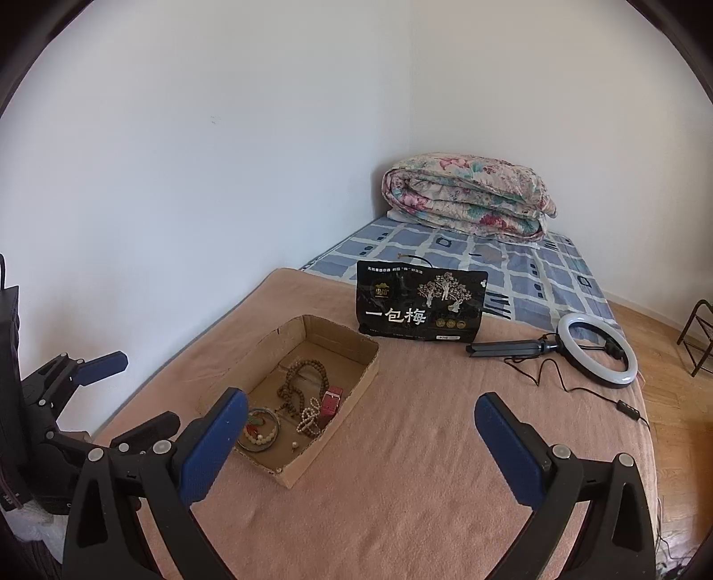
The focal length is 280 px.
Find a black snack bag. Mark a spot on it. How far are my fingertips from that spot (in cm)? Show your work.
Where the fingertips would meet: pixel (361, 385), depth ≈ 12.9 cm
Black snack bag: pixel (402, 300), depth ≈ 49.4 cm
Forward = object depth − fingertip depth = 49.4 − 12.9 = 36.5 cm
Right of the fingertips ≈ 7.7 cm
Down from the fingertips ≈ -5.3 cm
Total distance = √(forward² + right² + down²) = √(36.5² + 7.7² + (-5.3)²) = 37.7 cm
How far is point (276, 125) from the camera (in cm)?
55.6
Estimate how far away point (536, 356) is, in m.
0.466
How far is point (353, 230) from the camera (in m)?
1.067
